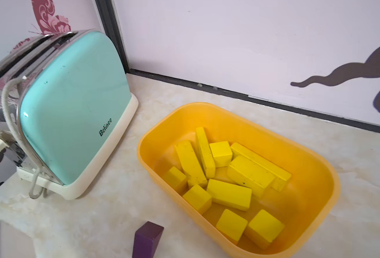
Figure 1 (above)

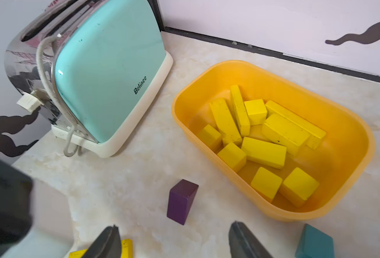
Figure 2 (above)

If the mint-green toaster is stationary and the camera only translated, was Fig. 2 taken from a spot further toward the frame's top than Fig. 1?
no

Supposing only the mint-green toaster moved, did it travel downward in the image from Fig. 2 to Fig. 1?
yes

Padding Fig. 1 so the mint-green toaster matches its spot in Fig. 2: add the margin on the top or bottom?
bottom

